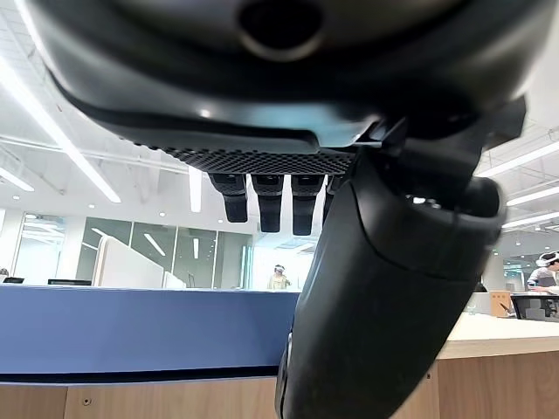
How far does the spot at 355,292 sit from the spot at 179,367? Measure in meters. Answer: Approximately 0.106m.
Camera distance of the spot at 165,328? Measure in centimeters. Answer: Approximately 13.1cm.
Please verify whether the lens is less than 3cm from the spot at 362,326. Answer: No.
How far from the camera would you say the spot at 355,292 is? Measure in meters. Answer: Approximately 0.065m.
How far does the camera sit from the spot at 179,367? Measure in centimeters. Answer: Approximately 12.6cm.
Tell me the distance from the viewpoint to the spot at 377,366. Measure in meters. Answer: Approximately 0.066m.
